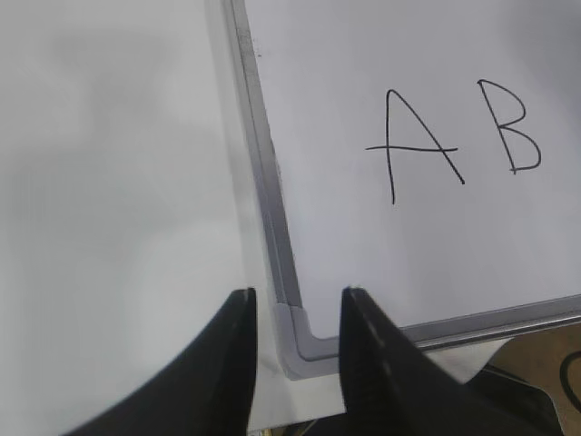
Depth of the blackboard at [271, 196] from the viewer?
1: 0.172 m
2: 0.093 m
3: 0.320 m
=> 3
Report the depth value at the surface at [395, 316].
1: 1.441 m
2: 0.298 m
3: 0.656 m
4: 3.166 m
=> 2
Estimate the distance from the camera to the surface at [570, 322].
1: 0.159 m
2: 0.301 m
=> 2
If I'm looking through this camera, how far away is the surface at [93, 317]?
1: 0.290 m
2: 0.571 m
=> 1
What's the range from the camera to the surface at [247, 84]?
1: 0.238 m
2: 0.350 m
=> 2
